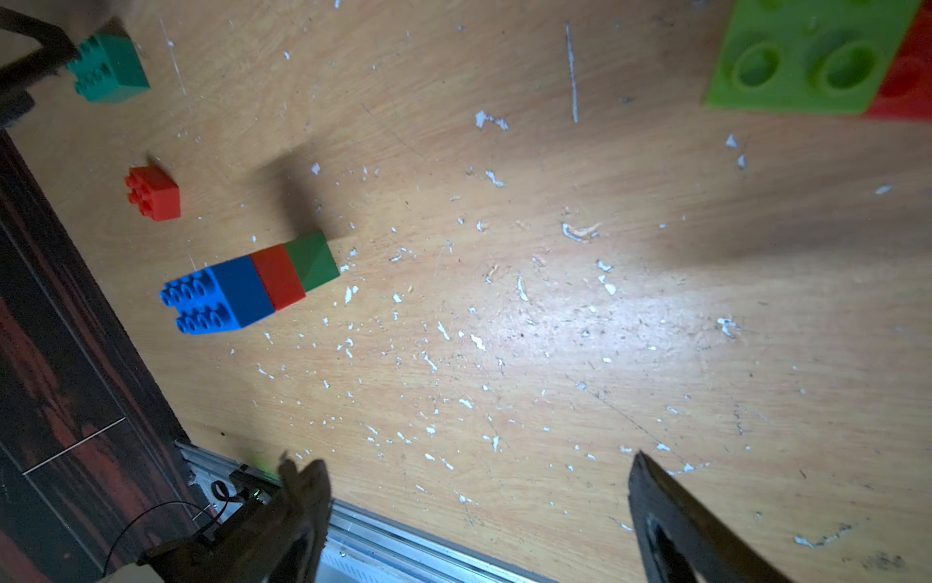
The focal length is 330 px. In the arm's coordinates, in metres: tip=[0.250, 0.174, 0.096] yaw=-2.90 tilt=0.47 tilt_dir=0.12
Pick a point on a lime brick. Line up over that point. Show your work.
Lime brick: at (308, 251)
Spot straight below the gripper: (551, 328)
Offset right in the image ≈ -0.154 m
Offset up in the image ≈ 0.023 m
Image right, in the arm's axes = (cos(yaw), sin(yaw)) = (cos(-2.90), sin(-2.90)) = (-0.971, -0.239)
Image up, in the arm's axes = (-sin(yaw), cos(yaw)) = (0.239, -0.971)
Move = offset right × image right + offset up × image up = -0.154 × (-0.971, -0.239) + 0.023 × (0.239, -0.971) = (0.155, 0.014) m
Goal = tip + move = (0.250, 0.174) + (0.155, 0.014) = (0.405, 0.188) m
Distance to move = √(0.155² + 0.014²) = 0.156 m
Lined up before the move (within 0.02 m)? 0.156 ≥ 0.02, so no
